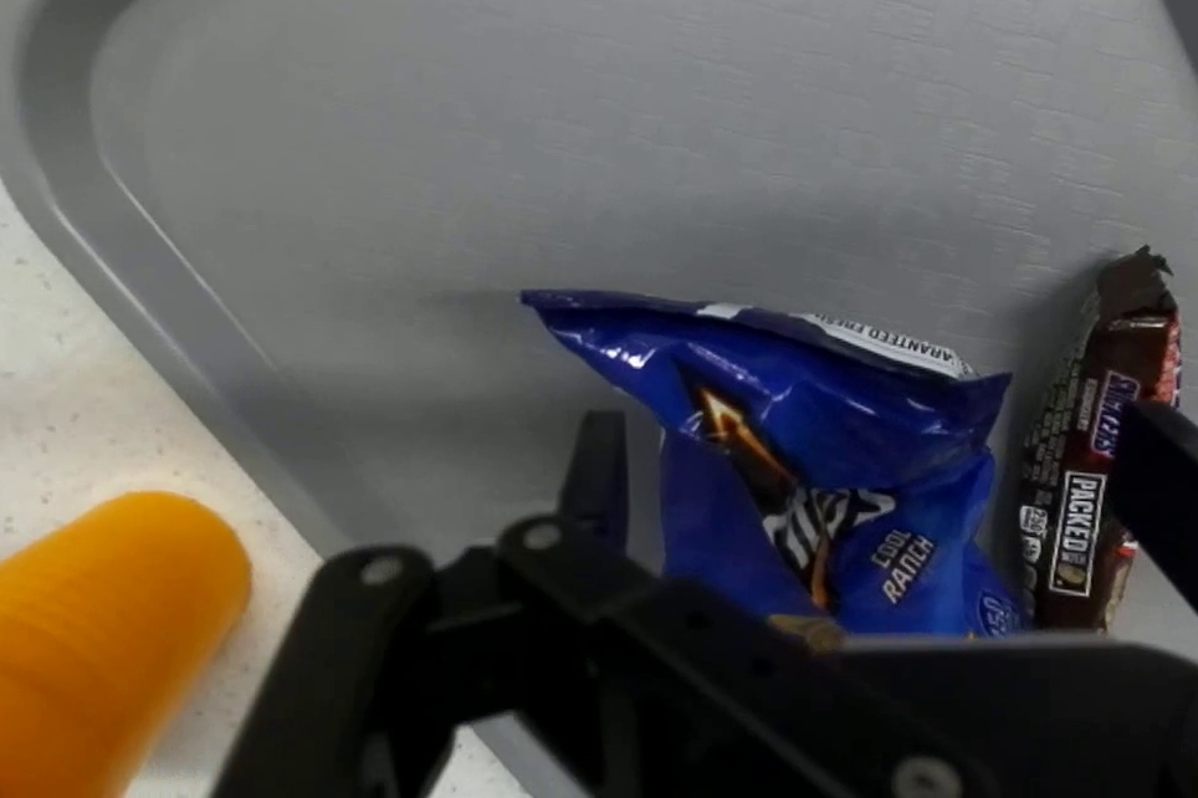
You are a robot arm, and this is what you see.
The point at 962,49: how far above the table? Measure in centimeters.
roughly 0.0 cm

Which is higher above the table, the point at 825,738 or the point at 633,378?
the point at 825,738

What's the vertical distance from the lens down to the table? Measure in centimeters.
roughly 25.3 cm

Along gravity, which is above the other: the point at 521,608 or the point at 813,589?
the point at 521,608

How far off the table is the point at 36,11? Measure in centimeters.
roughly 1.7 cm

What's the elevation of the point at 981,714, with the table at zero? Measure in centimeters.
roughly 18.5 cm

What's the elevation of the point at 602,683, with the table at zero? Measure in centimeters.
roughly 17.6 cm

